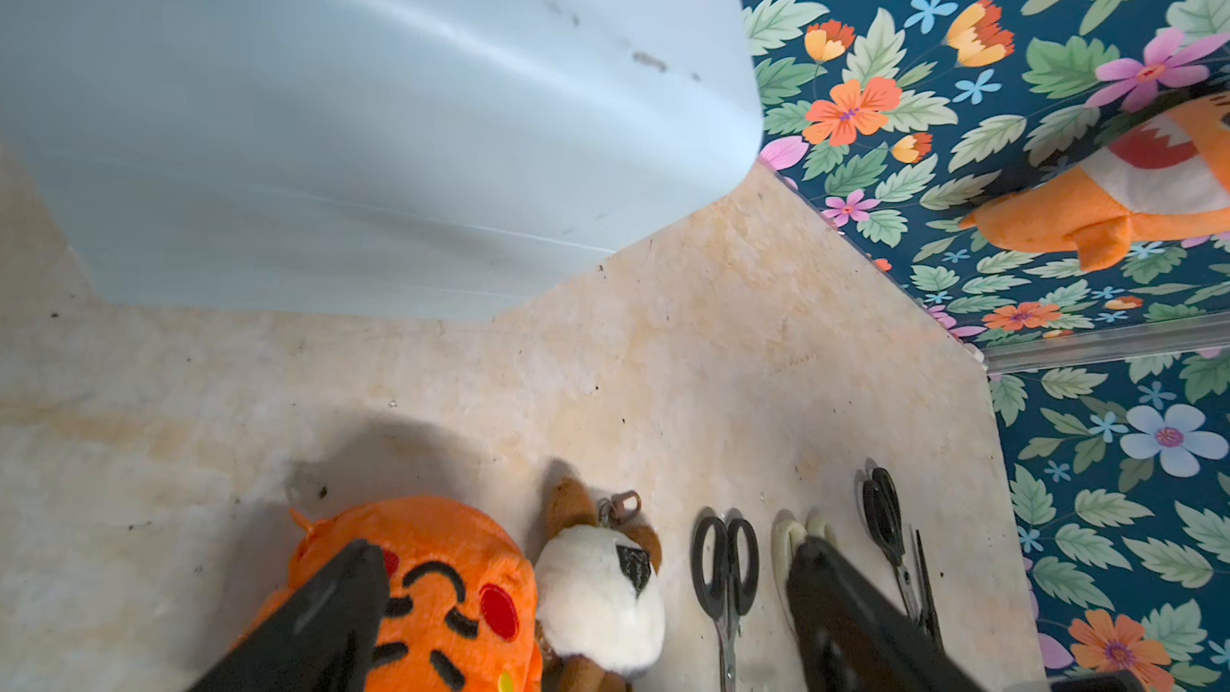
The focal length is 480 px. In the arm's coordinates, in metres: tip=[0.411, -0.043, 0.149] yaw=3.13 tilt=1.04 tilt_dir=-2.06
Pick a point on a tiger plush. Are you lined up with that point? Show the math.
Tiger plush: at (446, 592)
Spot straight below the gripper: (438, 540)
Error right in the picture ≈ 0.002 m
Error up in the picture ≈ -0.014 m
Picture right, in the arm's axes = (cos(yaw), sin(yaw)) = (cos(3.13), sin(3.13)) = (-1.000, 0.012)
Picture up, in the arm's axes = (-sin(yaw), cos(yaw)) = (-0.012, -1.000)
Move = error right × picture right + error up × picture up = 0.002 × (-1.000, 0.012) + (-0.014) × (-0.012, -1.000) = (-0.002, 0.014) m
New position = tip + move = (0.411, -0.043) + (-0.002, 0.014) = (0.409, -0.029) m
Distance to move = √((-0.002)² + 0.014²) = 0.014 m
Lined up (within 0.02 m)? 0.014 < 0.02, so yes
